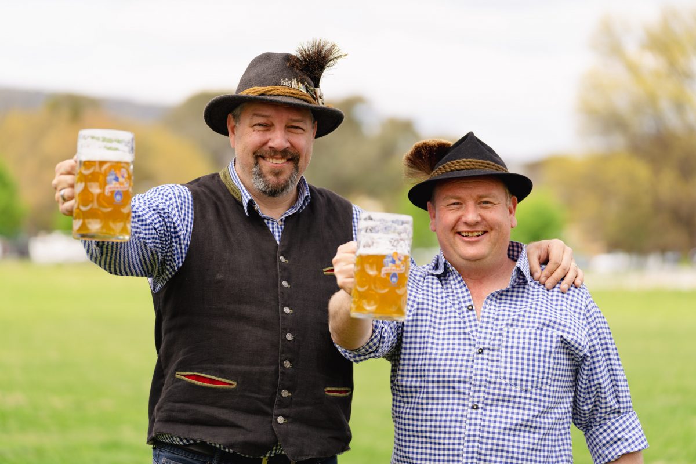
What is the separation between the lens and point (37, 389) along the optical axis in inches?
446

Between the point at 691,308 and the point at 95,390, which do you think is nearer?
the point at 95,390

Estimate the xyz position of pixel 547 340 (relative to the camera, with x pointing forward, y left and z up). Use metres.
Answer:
(3.38, -0.75, -0.41)

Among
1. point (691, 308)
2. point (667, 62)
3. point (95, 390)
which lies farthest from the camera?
point (667, 62)

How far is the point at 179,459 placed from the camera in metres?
3.27

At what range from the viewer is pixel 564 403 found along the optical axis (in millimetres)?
3391

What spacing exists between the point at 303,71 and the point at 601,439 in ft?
6.13

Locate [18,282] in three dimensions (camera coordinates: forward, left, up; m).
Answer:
(33.22, 12.19, -1.88)

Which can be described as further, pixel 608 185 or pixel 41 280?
pixel 608 185

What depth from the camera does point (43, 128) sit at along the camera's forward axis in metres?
74.2

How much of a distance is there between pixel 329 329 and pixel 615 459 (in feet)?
4.05

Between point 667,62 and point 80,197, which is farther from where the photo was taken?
point 667,62

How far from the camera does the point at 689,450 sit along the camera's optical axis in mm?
8016

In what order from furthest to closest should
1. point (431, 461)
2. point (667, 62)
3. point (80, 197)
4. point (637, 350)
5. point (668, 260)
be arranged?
point (668, 260), point (667, 62), point (637, 350), point (431, 461), point (80, 197)

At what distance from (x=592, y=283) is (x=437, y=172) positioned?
3665 cm

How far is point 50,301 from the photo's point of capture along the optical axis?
25.4 meters

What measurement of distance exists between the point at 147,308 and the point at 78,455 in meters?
16.5

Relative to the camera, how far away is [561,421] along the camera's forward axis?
3373mm

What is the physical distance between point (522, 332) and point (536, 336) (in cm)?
5

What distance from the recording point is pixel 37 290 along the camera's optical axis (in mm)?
29328

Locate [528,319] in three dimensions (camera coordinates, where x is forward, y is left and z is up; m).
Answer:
(3.41, -0.69, -0.33)

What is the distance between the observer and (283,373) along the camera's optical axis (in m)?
3.32

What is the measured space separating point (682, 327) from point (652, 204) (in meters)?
26.9
